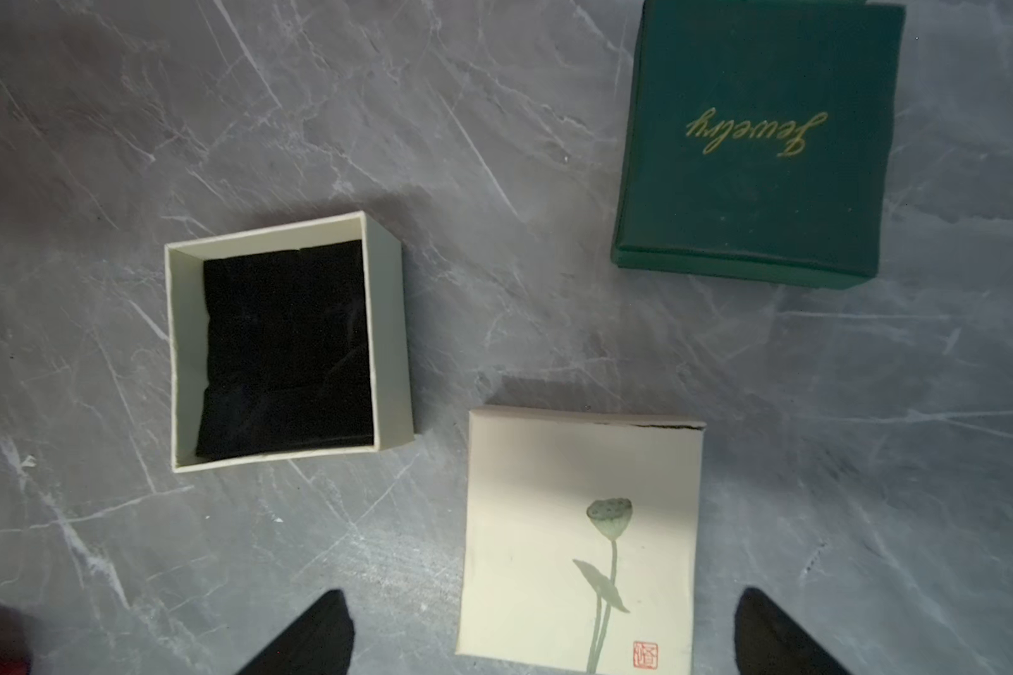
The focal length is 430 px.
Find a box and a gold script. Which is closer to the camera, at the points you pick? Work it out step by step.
Box: pixel (303, 238), depth ≈ 17.1 cm
Gold script: pixel (742, 130), depth ≈ 14.3 cm
Depths: 14.3 < 17.1
Answer: gold script
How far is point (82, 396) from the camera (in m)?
0.21
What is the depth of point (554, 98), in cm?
18.7
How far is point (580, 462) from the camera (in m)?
0.16
